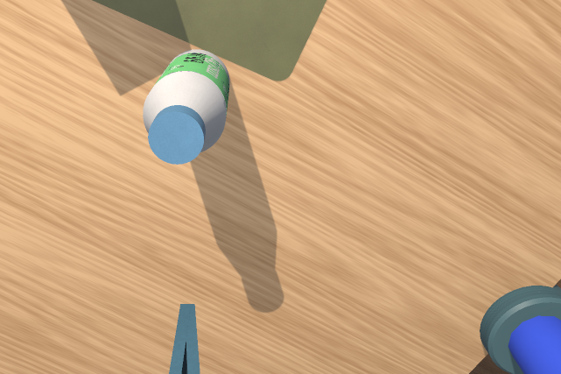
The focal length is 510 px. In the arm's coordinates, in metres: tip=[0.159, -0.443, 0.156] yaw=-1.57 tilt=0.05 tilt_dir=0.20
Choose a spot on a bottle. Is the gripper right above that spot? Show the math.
Bottle: pixel (187, 107)
Spot straight below the gripper: (169, 98)
Offset right in the picture ≈ 0.012 m
Offset up in the picture ≈ -0.002 m
Picture right, in the arm's axes = (cos(yaw), sin(yaw)) = (cos(-1.57), sin(-1.57)) = (0.001, -1.000)
Picture up, in the arm's axes = (-sin(yaw), cos(yaw)) = (1.000, 0.001)
Move = offset right × picture right + offset up × picture up = 0.012 × (0.001, -1.000) + (-0.002) × (1.000, 0.001) = (-0.002, -0.012) m
New position = tip + move = (0.159, -0.443) + (-0.002, -0.012) = (0.157, -0.455) m
Distance to move = √((-0.002)² + (-0.012)²) = 0.012 m
Lined up (within 0.02 m)? 0.012 < 0.02, so yes
